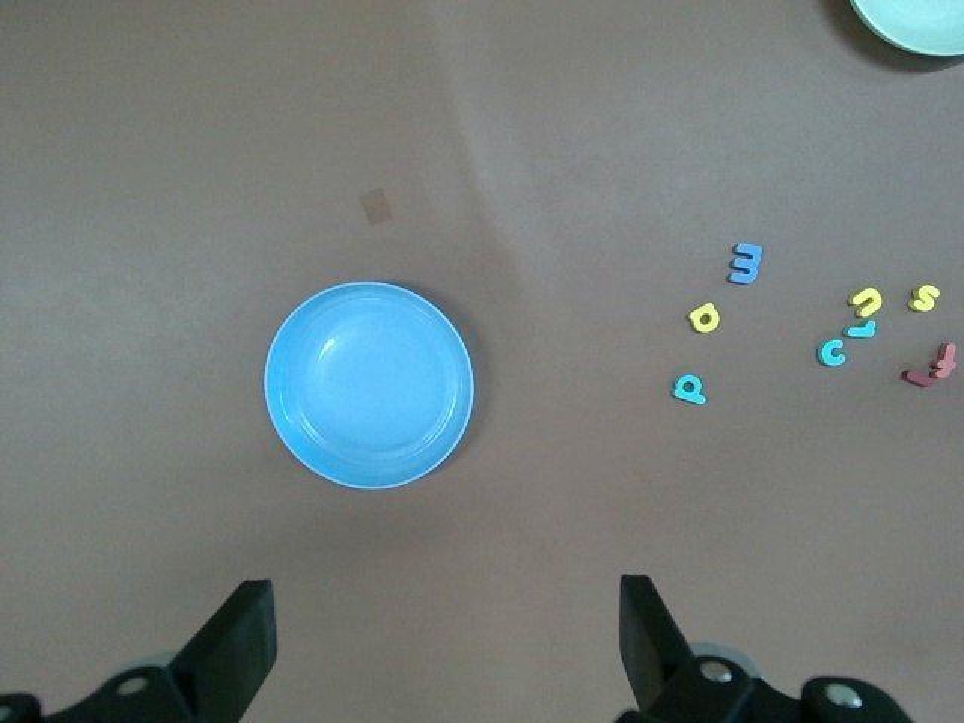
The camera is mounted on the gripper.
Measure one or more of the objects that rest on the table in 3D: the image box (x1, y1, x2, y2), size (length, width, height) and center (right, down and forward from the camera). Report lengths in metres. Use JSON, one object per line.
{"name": "blue plate", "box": [265, 282, 474, 488], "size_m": [0.193, 0.193, 0.021], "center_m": [-0.107, 0.024, 0.563]}

